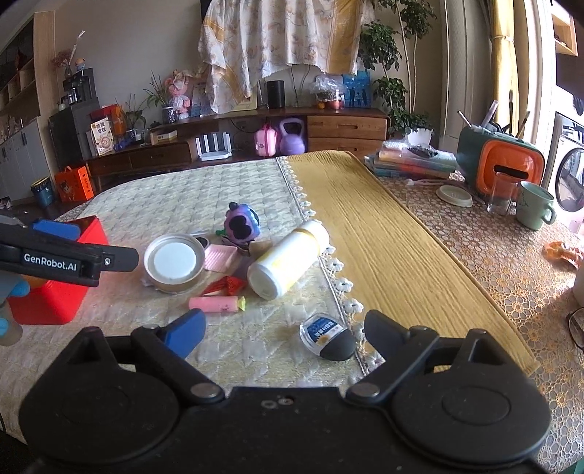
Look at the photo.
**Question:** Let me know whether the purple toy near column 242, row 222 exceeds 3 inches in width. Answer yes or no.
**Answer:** no

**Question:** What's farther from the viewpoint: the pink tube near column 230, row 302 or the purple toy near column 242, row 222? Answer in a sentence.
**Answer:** Between the pink tube near column 230, row 302 and the purple toy near column 242, row 222, the one lying at greater depth is the purple toy.

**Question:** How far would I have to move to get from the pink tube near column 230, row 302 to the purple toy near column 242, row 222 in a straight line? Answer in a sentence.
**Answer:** The Euclidean distance from the pink tube near column 230, row 302 to the purple toy near column 242, row 222 measures 11.5 centimetres.

